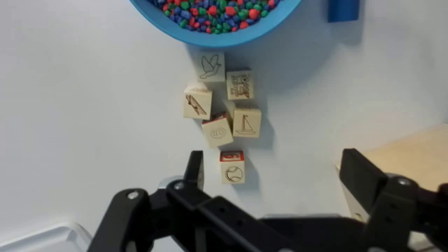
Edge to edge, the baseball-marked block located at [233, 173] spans 29 millimetres.
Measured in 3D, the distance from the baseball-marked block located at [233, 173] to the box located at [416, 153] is 230 millimetres.
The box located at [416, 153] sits 322 millimetres from the camera.
